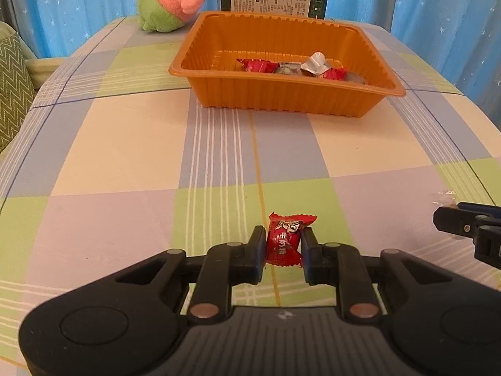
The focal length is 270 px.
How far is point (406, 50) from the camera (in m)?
0.593
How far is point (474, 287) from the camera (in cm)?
5.9
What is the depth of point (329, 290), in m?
0.190
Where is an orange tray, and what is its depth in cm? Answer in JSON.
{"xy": [222, 36], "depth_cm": 40.5}
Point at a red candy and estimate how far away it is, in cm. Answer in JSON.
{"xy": [284, 227], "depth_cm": 15.1}
